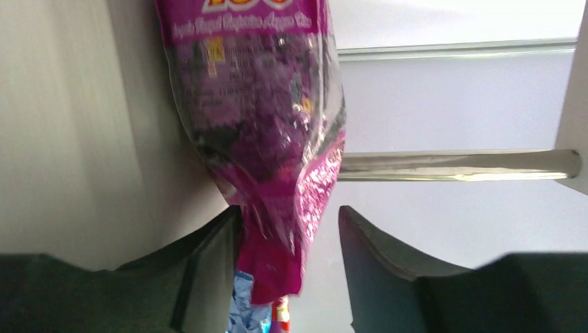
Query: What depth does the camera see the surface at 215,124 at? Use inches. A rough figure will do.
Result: 5 inches.
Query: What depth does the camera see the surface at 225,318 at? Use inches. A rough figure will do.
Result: 4 inches.
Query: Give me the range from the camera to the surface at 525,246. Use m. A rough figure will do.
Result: 0.86 metres.
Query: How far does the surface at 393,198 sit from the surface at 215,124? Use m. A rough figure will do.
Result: 0.81 metres.
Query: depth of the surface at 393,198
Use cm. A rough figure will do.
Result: 86 centimetres.
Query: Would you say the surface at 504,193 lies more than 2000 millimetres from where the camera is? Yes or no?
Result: No.
